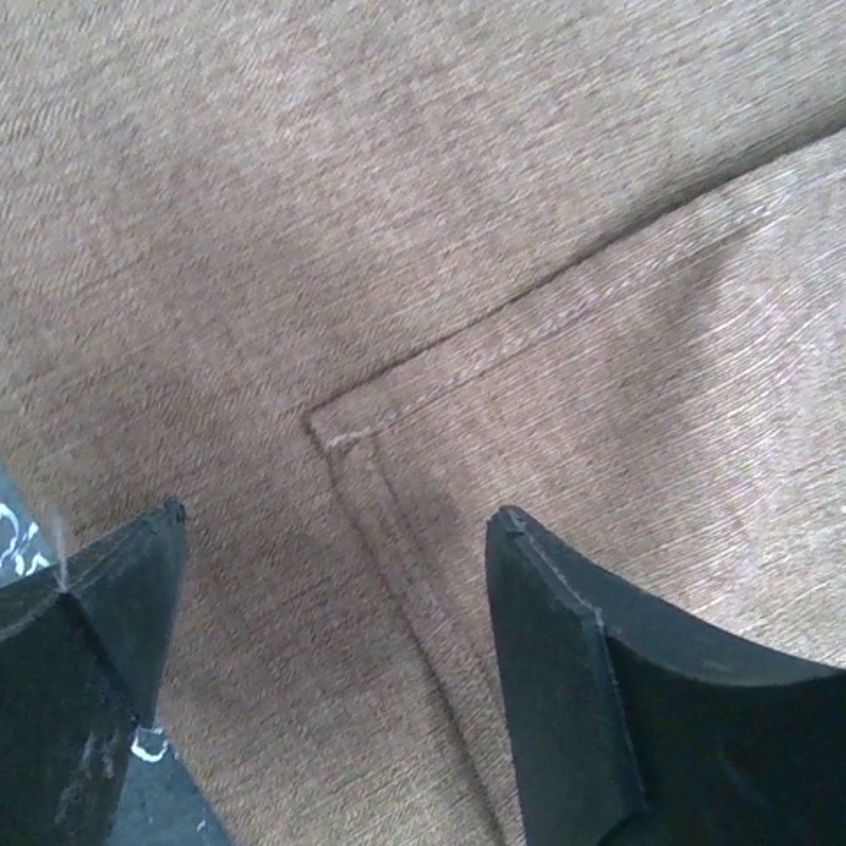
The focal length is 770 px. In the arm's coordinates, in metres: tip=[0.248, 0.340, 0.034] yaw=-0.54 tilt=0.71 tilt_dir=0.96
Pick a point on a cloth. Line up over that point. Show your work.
Cloth: at (360, 272)
Going straight down, the gripper lands at: (327, 500)
Gap right in the picture: about 0.007 m
Gap up in the picture: about 0.047 m
Picture right, in the arm's axes = (cos(yaw), sin(yaw)) = (cos(-0.54), sin(-0.54)) = (0.858, -0.514)
Picture up, in the arm's axes = (-sin(yaw), cos(yaw)) = (0.514, 0.858)
Move = gap right * picture right + gap up * picture up = 0.007 * (0.858, -0.514) + 0.047 * (0.514, 0.858) = (0.030, 0.037) m
Target = tip + move = (0.248, 0.340) + (0.030, 0.037) = (0.278, 0.377) m
Distance to move = sqrt(0.030^2 + 0.037^2) = 0.048 m
Lined up already (within 0.02 m)? 0.048 >= 0.02, so no
